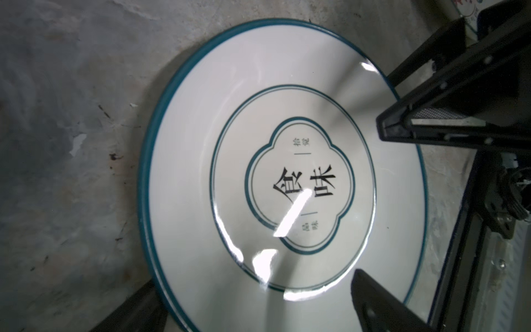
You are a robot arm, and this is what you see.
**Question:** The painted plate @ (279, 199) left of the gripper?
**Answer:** no

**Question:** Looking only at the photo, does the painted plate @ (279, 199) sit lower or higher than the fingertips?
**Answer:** higher

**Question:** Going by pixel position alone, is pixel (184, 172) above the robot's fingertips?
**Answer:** yes

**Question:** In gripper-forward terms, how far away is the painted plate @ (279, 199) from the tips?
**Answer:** 3.7 centimeters

